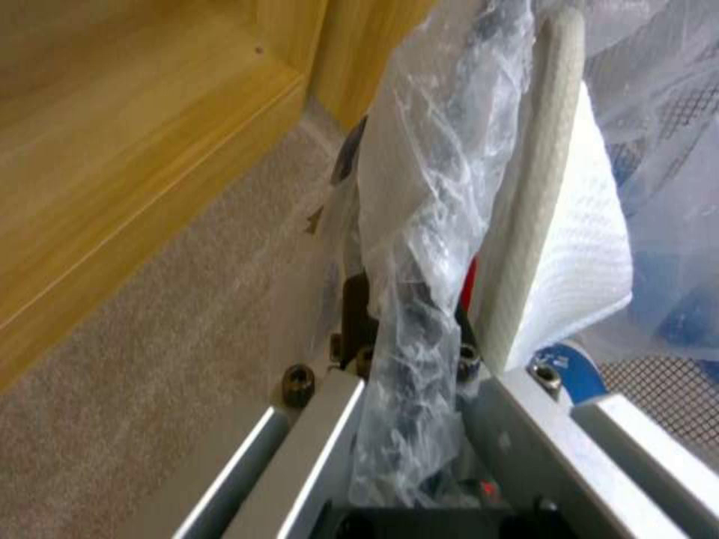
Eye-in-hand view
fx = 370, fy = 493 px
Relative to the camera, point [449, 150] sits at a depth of 10 centimeters.
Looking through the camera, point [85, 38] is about 48 centimeters away.
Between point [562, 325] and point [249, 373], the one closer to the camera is point [562, 325].
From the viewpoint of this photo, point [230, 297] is 52 centimeters away.
